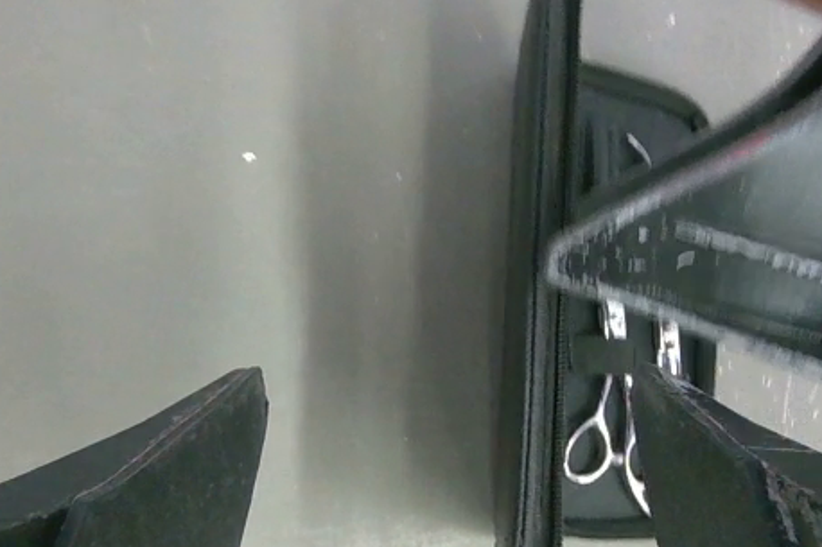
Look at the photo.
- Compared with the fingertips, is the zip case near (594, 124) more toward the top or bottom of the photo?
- The zip case near (594, 124) is closer to the top edge than the fingertips.
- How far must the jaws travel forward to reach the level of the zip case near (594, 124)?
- About 8.1 inches along the axis.
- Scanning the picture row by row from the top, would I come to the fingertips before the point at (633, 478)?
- Yes.
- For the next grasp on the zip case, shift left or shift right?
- Easy: right.
